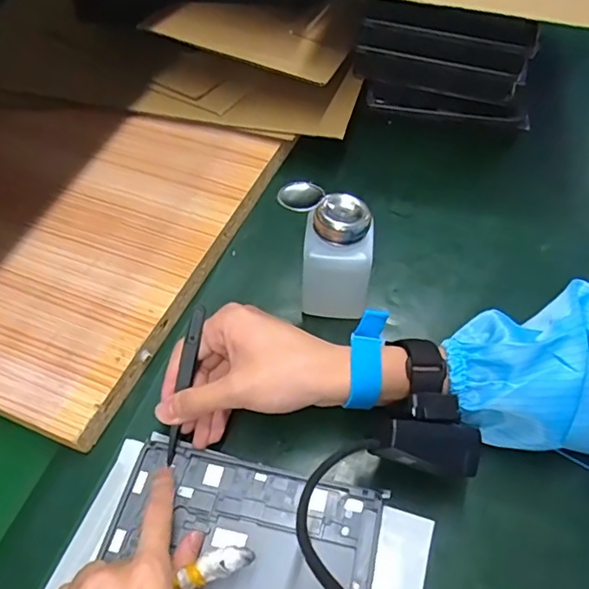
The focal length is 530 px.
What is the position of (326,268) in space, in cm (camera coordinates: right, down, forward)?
(2.4, -1.9, 39.3)

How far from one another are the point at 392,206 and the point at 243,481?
0.301 meters

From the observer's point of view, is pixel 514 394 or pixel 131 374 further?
pixel 131 374

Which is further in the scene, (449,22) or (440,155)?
(440,155)

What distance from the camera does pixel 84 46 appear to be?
61.0cm

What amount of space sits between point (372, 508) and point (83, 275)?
0.292 metres

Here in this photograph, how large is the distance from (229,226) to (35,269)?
0.166 meters

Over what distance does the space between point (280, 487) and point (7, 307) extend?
0.259m

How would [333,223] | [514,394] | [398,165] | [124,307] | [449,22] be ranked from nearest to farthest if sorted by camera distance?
[514,394] → [333,223] → [124,307] → [449,22] → [398,165]

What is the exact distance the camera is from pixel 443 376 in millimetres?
343

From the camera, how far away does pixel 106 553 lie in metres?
0.336

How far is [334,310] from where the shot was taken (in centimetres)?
43.5

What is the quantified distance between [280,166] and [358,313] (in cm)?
18.9

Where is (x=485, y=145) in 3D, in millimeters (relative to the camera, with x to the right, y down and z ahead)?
(204, -160, 555)

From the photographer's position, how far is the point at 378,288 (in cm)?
46.1

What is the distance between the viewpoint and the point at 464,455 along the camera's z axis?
0.331 metres

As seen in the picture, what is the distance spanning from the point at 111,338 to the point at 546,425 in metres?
0.315

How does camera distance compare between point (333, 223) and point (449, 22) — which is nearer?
point (333, 223)

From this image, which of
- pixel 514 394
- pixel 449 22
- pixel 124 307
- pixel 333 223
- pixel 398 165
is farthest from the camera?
pixel 398 165

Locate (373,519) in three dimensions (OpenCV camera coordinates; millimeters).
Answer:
(52, 147, 346)

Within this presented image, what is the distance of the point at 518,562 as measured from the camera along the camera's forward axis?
1.116ft

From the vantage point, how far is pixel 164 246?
460mm

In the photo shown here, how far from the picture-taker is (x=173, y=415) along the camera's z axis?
0.349m
